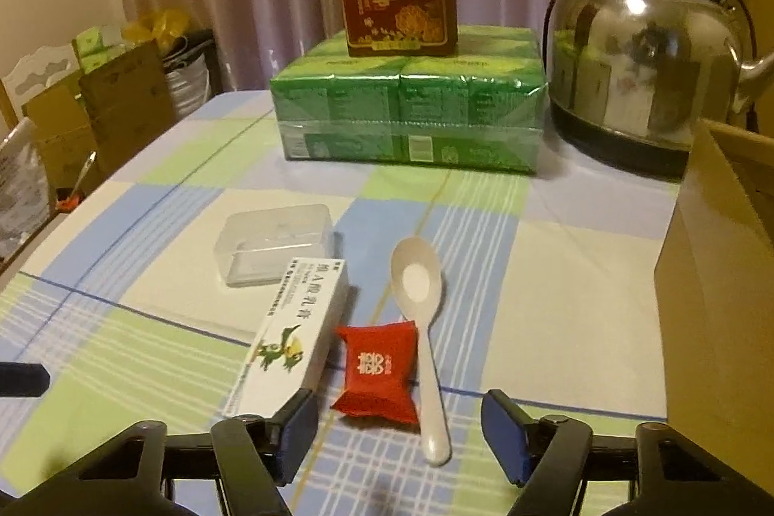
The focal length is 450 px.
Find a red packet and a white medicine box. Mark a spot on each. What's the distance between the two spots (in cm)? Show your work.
Red packet: at (379, 377), depth ≈ 23.5 cm
White medicine box: at (295, 335), depth ≈ 24.9 cm
Offset in the image plane ≈ 5.2 cm
Depth offset = 24.9 - 23.5 = 1.4 cm
Total distance = √(offset in the image plane² + depth offset²) = √(5.2² + 1.4²) = 5.4 cm
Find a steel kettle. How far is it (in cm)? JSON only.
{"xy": [649, 62], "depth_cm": 34.4}
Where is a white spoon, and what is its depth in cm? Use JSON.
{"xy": [421, 320], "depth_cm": 28.2}
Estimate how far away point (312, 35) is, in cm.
126.2
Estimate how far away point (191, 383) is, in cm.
25.9
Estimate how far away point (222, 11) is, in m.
1.272
